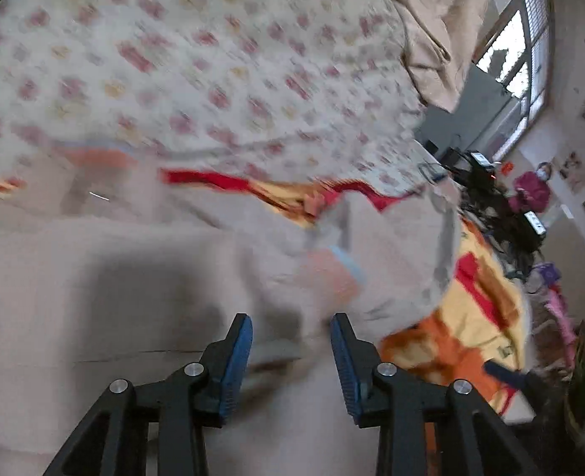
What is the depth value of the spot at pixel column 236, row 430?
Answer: Looks like 11.3 cm.
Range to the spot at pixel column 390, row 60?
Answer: Roughly 48.7 cm from the viewpoint.
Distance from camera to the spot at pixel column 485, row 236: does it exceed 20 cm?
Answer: yes
